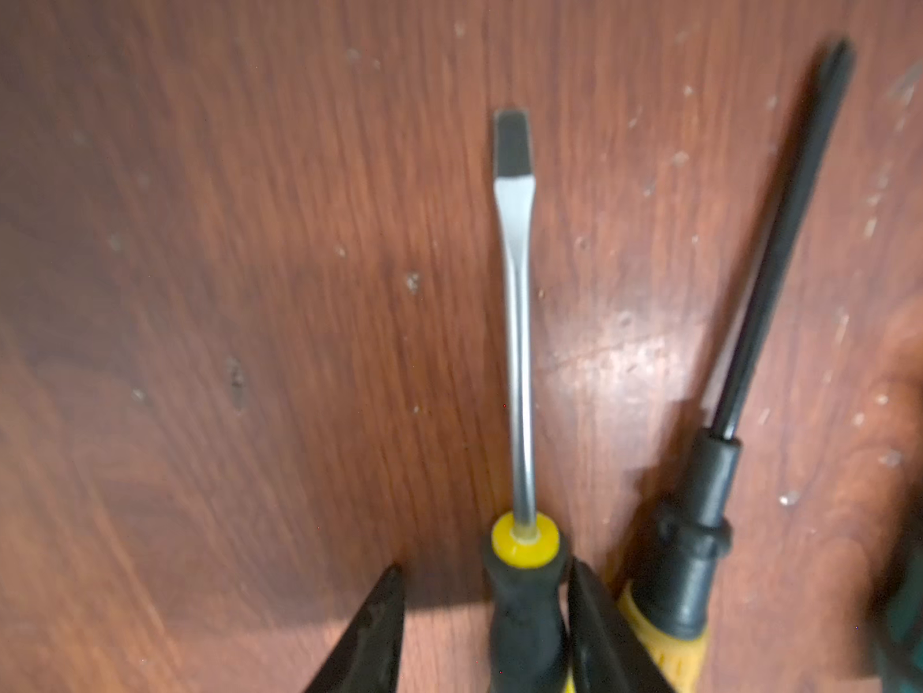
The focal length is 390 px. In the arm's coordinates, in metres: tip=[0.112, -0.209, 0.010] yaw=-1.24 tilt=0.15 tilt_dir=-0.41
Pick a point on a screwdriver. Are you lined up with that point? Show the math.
Screwdriver: at (524, 547)
Spot straight below the gripper: (492, 572)
Error right in the picture ~ 0.007 m
Error up in the picture ~ 0.014 m
Picture right, in the arm's axes = (cos(yaw), sin(yaw)) = (cos(-1.24), sin(-1.24)) = (0.325, -0.946)
Picture up, in the arm's axes = (-sin(yaw), cos(yaw)) = (0.946, 0.325)
Move = error right * picture right + error up * picture up = 0.007 * (0.325, -0.946) + 0.014 * (0.946, 0.325) = (0.016, -0.002) m
Target = tip + move = (0.112, -0.209) + (0.016, -0.002) = (0.128, -0.211) m
Length of the move = sqrt(0.016**2 + (-0.002)**2) = 0.016 m
Lined up (within 0.02 m)? 0.016 < 0.02, so yes
